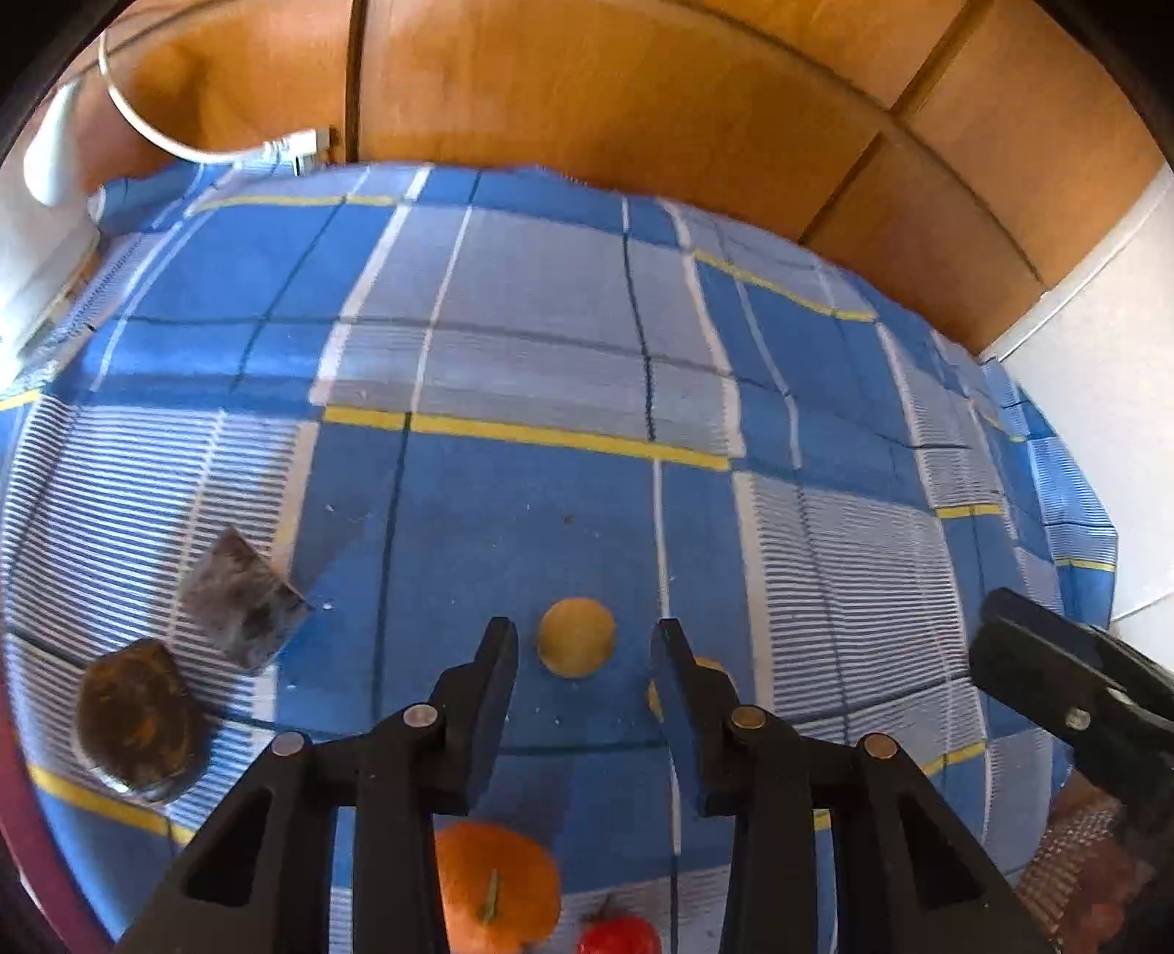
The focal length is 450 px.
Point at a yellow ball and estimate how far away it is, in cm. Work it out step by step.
Position in the image: (577, 637)
Edge pixels: (575, 597), (575, 679)
Span in pixels = 679 − 597 = 82 px
Real span ≈ 2.5 cm
Depth = focal length × real span ÷ span in pixels = 450 × 2.5 ÷ 82 = 13.7 cm
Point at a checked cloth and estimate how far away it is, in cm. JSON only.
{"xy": [551, 331], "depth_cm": 18.9}
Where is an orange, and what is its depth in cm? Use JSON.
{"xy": [496, 889], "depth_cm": 7.8}
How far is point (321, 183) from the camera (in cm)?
19.6
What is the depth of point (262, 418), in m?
0.14
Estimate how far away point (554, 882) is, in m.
0.09
